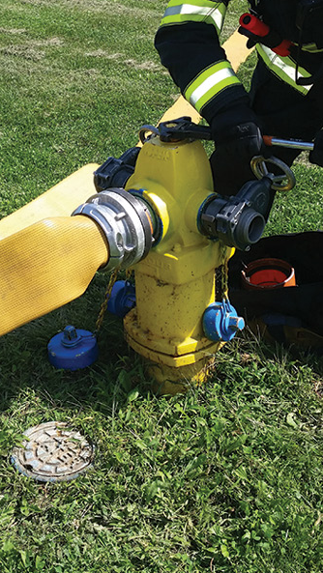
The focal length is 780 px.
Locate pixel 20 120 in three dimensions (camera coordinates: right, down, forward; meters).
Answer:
(-0.98, -1.16, 5.37)

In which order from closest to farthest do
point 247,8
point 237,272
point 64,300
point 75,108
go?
point 64,300, point 237,272, point 75,108, point 247,8

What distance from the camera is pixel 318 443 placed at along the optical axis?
8.81 ft

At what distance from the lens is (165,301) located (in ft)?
8.49

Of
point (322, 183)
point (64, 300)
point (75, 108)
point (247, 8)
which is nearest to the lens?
point (64, 300)

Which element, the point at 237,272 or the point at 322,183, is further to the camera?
the point at 322,183

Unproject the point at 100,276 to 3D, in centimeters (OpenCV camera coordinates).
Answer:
(-29, -5, 367)

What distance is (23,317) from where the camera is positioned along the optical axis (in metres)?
2.19

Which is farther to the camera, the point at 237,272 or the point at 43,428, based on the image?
the point at 237,272

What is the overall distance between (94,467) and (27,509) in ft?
0.84

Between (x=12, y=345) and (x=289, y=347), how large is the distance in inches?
42.6

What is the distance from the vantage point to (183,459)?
260 cm

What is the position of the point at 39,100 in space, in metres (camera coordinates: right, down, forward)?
(-0.91, -1.39, 5.69)

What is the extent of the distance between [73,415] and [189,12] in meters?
1.49

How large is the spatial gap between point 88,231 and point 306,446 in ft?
3.44

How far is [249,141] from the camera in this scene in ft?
8.47

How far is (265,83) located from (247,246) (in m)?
1.13

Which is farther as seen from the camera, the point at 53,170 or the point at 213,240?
the point at 53,170

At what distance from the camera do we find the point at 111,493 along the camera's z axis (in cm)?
249

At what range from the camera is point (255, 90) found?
10.8 ft

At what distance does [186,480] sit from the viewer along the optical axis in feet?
8.29

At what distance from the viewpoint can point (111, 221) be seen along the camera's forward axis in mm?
2270

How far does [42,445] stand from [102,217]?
84cm
